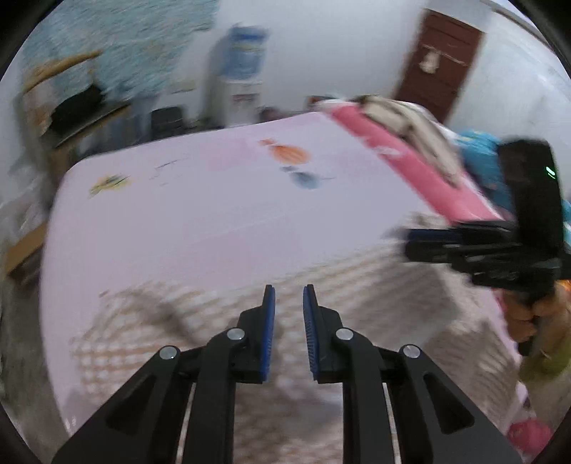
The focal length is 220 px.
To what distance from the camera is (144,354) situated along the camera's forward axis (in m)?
0.11

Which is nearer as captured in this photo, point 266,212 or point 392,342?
point 392,342

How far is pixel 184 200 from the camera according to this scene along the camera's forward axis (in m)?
0.24

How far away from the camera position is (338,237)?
248 millimetres

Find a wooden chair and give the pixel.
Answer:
(64, 68)

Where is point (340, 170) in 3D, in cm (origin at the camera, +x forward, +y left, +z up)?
(34.2, -9.1, 11.6)

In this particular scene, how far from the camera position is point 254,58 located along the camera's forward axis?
101.0 cm

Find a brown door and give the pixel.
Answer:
(438,60)

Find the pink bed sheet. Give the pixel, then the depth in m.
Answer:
(215,213), 0.237 m

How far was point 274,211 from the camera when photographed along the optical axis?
25.8 cm

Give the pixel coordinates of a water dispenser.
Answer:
(239, 75)

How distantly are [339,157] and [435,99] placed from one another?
8.413 ft

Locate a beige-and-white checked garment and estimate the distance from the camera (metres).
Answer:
(357,303), 0.167 metres

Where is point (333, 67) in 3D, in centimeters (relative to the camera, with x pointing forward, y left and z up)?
(141.5, -41.6, 148.4)

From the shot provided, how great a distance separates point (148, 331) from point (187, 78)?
1.57 metres

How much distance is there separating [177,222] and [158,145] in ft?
0.63

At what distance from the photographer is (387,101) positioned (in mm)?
446

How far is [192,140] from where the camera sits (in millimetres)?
328

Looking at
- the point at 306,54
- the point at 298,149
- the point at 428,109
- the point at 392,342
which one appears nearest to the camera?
the point at 392,342

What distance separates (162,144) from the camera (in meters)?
0.30

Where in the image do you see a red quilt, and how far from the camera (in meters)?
(410,167), 0.374 meters

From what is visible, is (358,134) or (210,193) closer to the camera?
(210,193)

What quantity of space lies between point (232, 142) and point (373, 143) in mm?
295
